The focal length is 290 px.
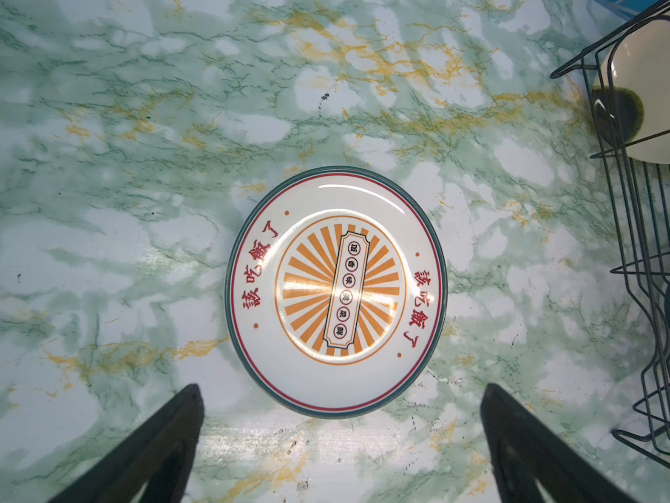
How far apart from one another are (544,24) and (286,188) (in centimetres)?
38.1

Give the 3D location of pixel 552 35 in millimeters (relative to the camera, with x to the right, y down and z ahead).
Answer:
(265, -248, 336)

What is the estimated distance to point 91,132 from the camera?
0.194 meters

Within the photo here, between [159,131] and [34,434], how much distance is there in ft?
0.646

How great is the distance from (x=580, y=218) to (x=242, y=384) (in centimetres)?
39.7

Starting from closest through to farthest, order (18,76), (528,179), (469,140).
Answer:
1. (18,76)
2. (469,140)
3. (528,179)

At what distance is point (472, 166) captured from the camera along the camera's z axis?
28.9 cm

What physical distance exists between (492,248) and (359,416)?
19.8cm

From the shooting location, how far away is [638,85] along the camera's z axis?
12.00 inches

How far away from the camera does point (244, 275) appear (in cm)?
20.8

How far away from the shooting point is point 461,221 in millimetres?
282

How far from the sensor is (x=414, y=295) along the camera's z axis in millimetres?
251

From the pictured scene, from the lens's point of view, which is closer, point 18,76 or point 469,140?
point 18,76

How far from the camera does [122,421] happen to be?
7.62 inches

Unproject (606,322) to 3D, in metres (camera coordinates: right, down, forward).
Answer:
(0.317, 0.077, 0.335)

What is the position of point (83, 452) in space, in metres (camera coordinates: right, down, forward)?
(-0.159, 0.118, 0.187)

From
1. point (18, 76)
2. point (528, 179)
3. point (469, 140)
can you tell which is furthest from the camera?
point (528, 179)

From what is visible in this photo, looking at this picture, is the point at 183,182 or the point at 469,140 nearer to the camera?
the point at 183,182

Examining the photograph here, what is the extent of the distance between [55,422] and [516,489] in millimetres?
249

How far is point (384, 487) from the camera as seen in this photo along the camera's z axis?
24.5cm

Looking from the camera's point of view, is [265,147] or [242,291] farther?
[265,147]

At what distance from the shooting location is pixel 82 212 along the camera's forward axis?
191 mm

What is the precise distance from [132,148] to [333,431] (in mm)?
252
